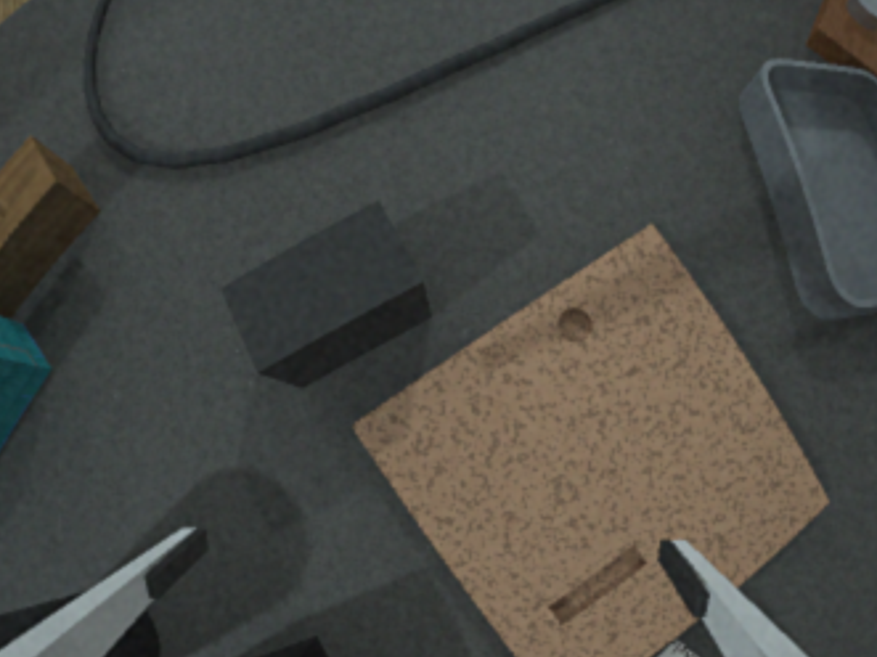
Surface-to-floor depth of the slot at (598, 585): 0.6 cm
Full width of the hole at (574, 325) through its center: 1.2 cm
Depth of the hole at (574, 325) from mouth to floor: 0.4 cm
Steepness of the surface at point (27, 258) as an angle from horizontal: 90 deg
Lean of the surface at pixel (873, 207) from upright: 90 deg
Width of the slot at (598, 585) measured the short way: 0.8 cm
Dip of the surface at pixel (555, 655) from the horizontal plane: 0 deg
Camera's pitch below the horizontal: 78 deg
